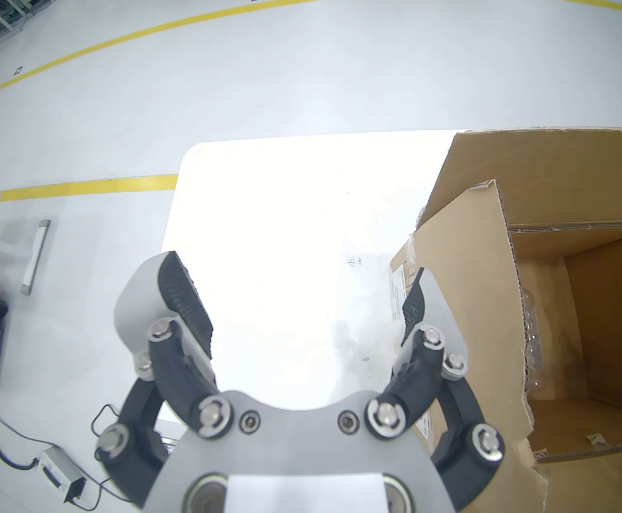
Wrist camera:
Question: Please tell me the depth of the white counter at (271, 217) as seen from the camera. (Unit: meters) Leave out the unit.
Answer: 0.47

Question: Pixel (70, 236) is how far from the camera? (Unit: meters) Leave out the unit.
Answer: 1.35

Question: Estimate depth: pixel (148, 72). (Unit: meters) Leave out the unit.
Answer: 1.56

Question: At what distance from the camera does pixel (265, 4) appear? (Unit: meters) Leave out the unit.
Answer: 1.56

Question: What is the distance between the camera and pixel (315, 114)? (Unit: meters) Leave out the unit.
Answer: 1.27

Question: Estimate how far from the lens pixel (306, 57) is. (Unit: meters) Leave out the unit.
Answer: 1.38

Question: Is pixel (200, 21) farther from the camera than pixel (102, 232), or is it the other way around?
Answer: pixel (200, 21)

Question: Pixel (306, 57) to the white counter at (271, 217), how far? (Unit: meters) Leave out the unit.
Answer: 1.47

